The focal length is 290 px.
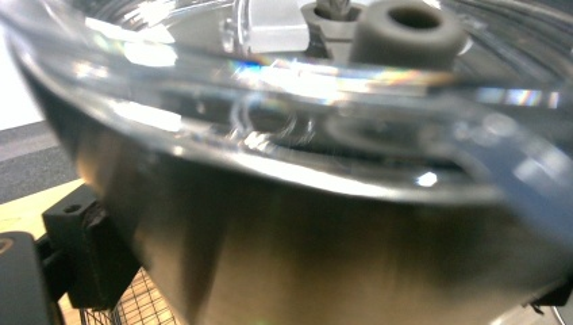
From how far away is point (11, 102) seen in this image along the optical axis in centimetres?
144.1

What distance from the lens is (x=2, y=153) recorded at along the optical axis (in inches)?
56.72

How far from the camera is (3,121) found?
1455 mm

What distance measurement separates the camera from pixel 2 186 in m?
1.279

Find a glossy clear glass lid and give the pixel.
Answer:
(284, 102)

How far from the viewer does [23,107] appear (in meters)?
1.486

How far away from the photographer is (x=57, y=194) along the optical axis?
402 mm

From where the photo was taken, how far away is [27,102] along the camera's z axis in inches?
58.50

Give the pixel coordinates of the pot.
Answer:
[325, 257]
